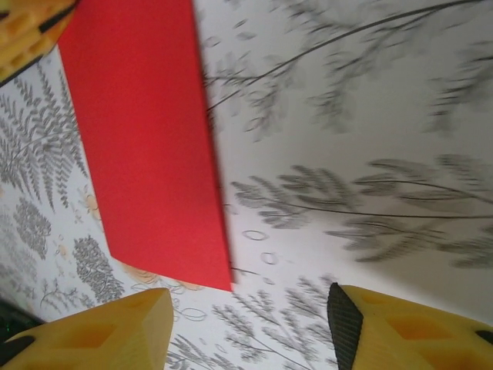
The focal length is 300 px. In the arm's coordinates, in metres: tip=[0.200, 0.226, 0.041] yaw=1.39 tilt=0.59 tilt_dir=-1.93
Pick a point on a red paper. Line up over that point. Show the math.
Red paper: pixel (131, 57)
Going straight down, the gripper lands at: (295, 253)
Gap right in the image: about -0.079 m
Gap up in the image: about 0.075 m
Image right, in the arm's axes = (cos(yaw), sin(yaw)) = (cos(1.39), sin(1.39)) = (0.180, 0.984)
Image up, in the arm's axes = (-sin(yaw), cos(yaw)) = (-0.984, 0.180)
Move = gap right * image right + gap up * image up = -0.079 * (0.180, 0.984) + 0.075 * (-0.984, 0.180) = (-0.088, -0.064) m
New position = tip + move = (0.200, 0.226) + (-0.088, -0.064) = (0.112, 0.162) m
Distance to move = sqrt((-0.088)^2 + (-0.064)^2) = 0.109 m
Already lined up (within 0.02 m)? 0.109 >= 0.02, so no
